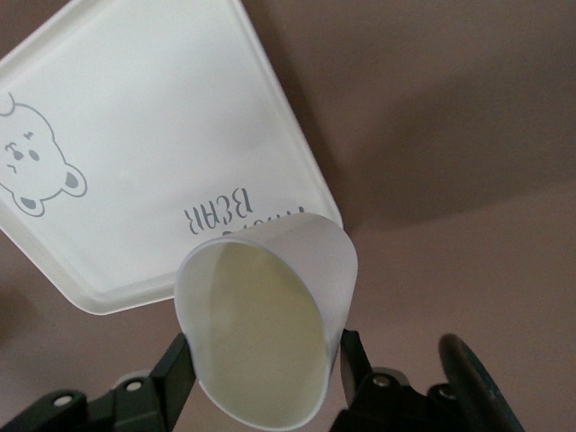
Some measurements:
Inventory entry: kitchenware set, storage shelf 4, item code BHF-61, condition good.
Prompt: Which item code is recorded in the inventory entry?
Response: Item code BHF-61

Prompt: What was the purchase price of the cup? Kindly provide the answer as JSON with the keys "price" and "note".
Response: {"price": null, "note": "The purchase price cannot be determined from the photo."}

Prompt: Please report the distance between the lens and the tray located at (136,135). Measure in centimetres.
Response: about 25.7 cm

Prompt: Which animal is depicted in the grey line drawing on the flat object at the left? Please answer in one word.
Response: Bear

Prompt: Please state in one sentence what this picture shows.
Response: A robot gripper with black fingers is positioned at a tilted white cup, next to a white tray bearing a cartoon bear and lettering, on a brownish surface.

